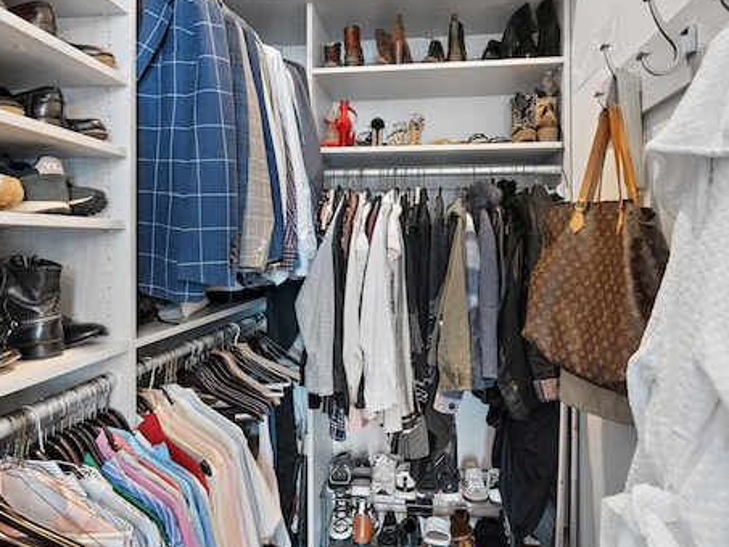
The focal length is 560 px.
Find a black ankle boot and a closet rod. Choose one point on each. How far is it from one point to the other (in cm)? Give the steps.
Black ankle boot: at (16, 306), depth ≈ 103.7 cm
Closet rod: at (441, 171), depth ≈ 217.8 cm
Gap across the image ≈ 98.5 cm
Depth gap = 217.8 - 103.7 = 114.1 cm
Total distance = sqrt(gap across the image^2 + depth gap^2) = sqrt(98.5^2 + 114.1^2) = 150.7 cm
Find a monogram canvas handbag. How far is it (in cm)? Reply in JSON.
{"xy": [597, 272], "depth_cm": 116.0}
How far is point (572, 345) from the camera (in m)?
1.176
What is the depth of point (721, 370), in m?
0.702
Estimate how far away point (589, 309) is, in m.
1.160
